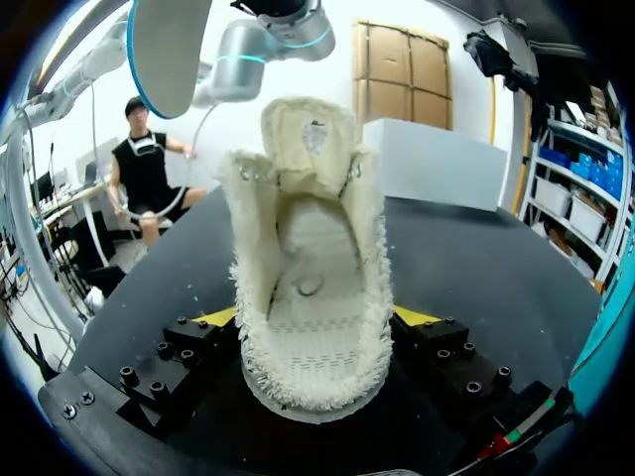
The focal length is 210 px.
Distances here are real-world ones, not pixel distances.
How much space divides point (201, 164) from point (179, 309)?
68.99 inches

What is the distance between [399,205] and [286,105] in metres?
0.249

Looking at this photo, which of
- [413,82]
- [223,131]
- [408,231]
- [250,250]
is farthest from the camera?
[223,131]

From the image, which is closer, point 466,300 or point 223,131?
point 466,300

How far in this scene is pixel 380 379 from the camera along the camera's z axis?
0.069 m

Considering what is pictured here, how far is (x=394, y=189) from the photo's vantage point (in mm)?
361

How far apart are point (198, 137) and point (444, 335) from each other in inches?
73.92

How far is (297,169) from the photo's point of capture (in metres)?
0.177

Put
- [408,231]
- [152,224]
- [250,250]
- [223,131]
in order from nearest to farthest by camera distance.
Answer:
[250,250], [408,231], [152,224], [223,131]

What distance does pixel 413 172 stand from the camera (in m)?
0.340

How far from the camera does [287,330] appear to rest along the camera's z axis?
0.103m

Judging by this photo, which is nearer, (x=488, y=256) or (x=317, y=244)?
(x=317, y=244)

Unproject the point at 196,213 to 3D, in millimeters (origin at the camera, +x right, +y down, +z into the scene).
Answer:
(-190, -35, 294)

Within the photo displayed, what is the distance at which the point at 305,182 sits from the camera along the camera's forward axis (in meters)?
0.179

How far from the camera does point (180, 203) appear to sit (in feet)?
3.695

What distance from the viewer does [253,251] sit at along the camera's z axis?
100mm

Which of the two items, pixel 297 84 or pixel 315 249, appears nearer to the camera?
pixel 315 249

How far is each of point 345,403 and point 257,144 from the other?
5.406 feet

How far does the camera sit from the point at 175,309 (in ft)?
0.414

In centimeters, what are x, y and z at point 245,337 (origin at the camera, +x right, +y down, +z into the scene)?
(-2.8, 4.0, 7.3)

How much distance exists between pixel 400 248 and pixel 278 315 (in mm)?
151

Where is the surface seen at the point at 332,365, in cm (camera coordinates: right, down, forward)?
(0.7, 6.1, 8.6)

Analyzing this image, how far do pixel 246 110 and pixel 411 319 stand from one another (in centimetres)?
167.5
